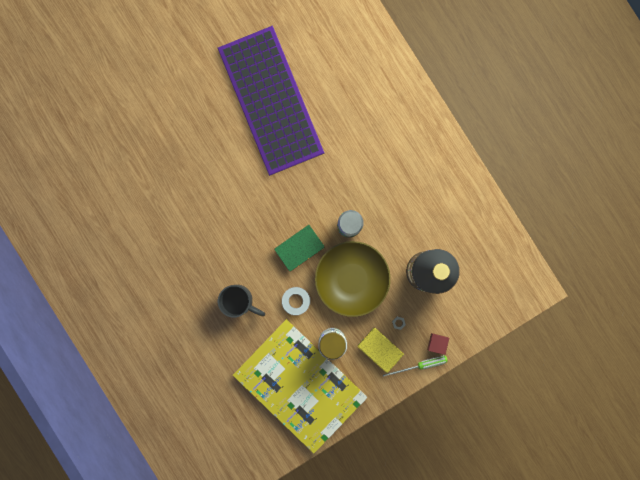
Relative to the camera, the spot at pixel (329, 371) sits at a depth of 2.4 m.
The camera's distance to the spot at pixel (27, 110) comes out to 2.4 m.
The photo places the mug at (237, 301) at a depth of 2.4 m.
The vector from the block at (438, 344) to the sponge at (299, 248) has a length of 0.4 m.
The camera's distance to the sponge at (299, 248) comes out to 2.4 m.
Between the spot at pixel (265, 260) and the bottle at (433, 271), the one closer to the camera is the bottle at (433, 271).
